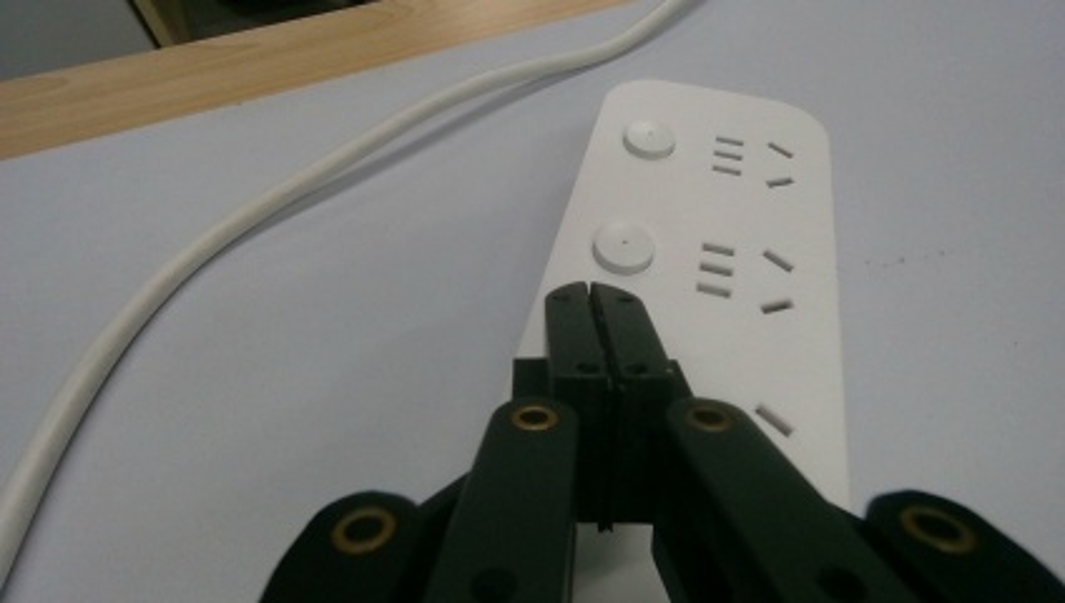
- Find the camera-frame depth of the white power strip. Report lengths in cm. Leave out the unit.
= 13.1
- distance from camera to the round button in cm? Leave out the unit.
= 13.0
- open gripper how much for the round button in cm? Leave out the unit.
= 1.4
